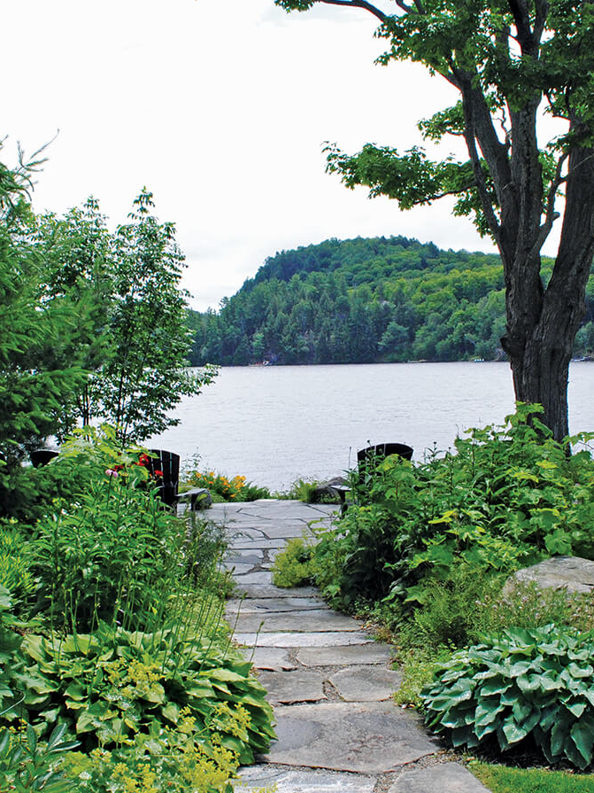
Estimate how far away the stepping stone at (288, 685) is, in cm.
428.1
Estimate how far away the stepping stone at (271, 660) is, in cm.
472.7
